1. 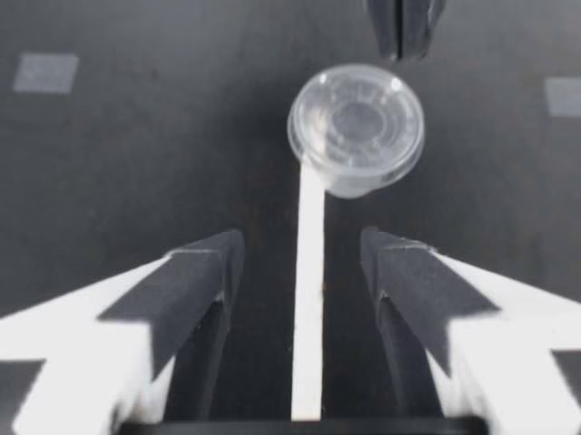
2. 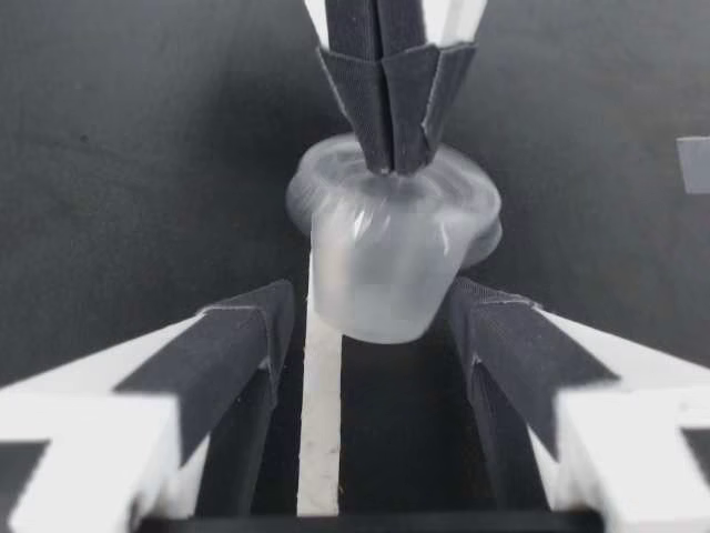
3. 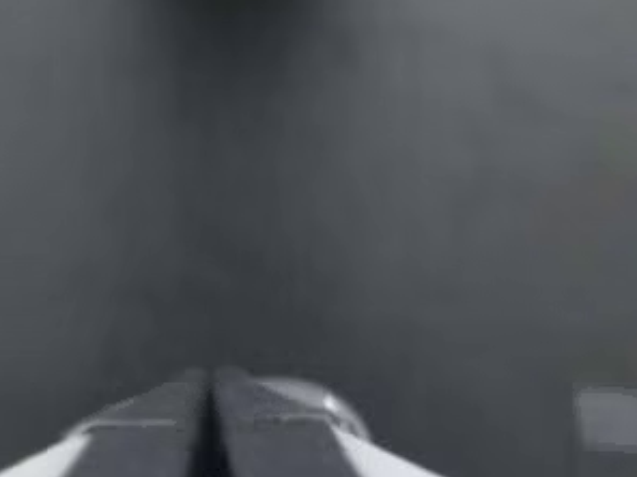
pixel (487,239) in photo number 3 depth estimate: 16.5 in
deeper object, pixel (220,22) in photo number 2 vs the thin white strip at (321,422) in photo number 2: pixel (220,22) in photo number 2
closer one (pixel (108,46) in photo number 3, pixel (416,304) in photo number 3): pixel (416,304) in photo number 3
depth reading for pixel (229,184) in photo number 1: 8.7 in
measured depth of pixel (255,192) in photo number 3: 16.8 in
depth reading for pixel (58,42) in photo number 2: 8.0 in
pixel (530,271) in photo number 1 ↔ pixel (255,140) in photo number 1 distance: 4.5 in
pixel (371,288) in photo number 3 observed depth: 15.8 in
